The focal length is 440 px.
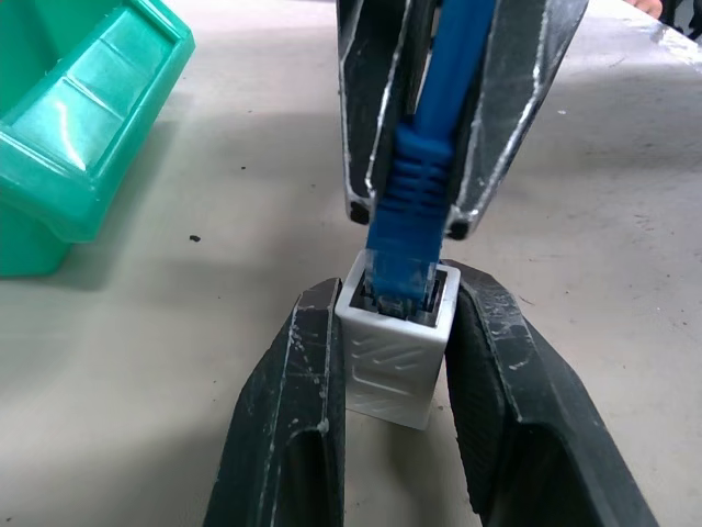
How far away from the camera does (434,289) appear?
0.262ft

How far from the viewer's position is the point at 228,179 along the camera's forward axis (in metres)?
0.149

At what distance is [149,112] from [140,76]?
13 mm

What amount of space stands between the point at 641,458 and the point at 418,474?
0.145 ft

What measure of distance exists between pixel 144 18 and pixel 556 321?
0.162 meters

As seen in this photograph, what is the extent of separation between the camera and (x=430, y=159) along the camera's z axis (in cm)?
6.2

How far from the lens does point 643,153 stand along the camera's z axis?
15.8 centimetres

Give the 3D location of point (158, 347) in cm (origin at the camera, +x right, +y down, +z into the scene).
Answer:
(-4.6, 2.0, 10.4)

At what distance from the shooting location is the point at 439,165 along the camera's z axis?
0.205 feet

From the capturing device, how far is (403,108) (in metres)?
0.064

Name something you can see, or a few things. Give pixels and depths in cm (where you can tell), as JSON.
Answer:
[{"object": "blue cable", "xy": [415, 225]}, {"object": "small white coupler", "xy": [394, 356], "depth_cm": 7.9}]

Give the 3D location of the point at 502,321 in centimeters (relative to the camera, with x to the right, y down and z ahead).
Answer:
(2.5, 0.9, 7.2)

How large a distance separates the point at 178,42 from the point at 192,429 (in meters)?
0.134

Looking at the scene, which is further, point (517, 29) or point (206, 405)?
point (206, 405)

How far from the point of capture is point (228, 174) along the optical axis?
0.152 meters

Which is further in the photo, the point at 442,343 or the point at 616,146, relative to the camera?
the point at 616,146

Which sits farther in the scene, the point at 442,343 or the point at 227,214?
the point at 227,214

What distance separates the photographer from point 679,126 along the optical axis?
0.169 m
